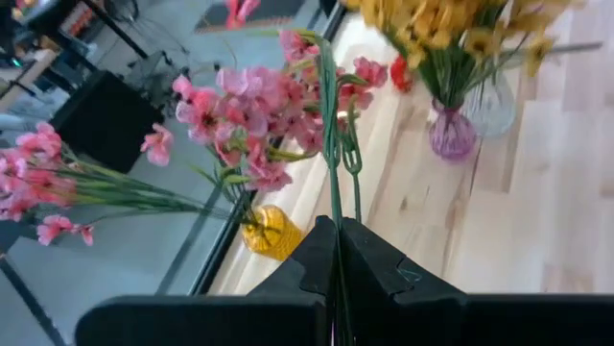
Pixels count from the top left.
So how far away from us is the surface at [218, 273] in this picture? Around 541 mm.
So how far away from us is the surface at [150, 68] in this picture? Around 3039 mm.
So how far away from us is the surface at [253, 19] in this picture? Around 2838 mm.
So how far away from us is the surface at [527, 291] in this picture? Around 343 mm.
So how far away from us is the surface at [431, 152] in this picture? Around 480 mm.
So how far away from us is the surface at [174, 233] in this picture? Around 1995 mm.
